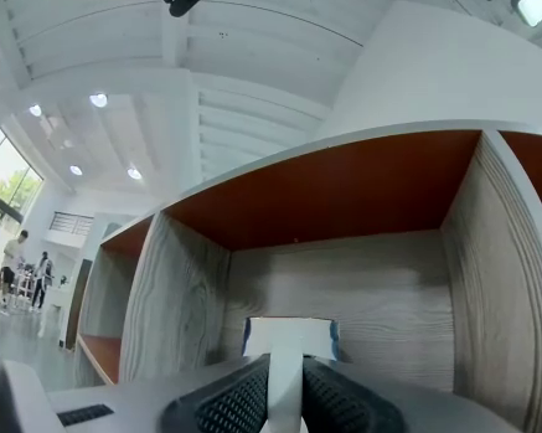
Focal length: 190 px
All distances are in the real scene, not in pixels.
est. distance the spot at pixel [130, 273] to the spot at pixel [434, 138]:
0.587 meters
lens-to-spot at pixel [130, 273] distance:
0.407 meters
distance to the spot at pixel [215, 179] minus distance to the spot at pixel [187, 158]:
-1.863 meters
